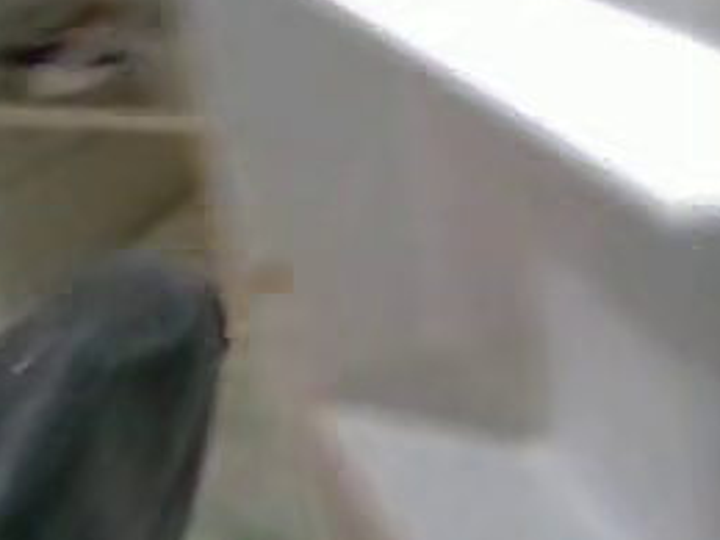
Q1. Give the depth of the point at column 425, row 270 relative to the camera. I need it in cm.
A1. 46.0 cm, roughly.

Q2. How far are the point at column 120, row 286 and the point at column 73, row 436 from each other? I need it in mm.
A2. About 20 mm.

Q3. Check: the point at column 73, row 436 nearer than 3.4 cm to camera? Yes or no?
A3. no

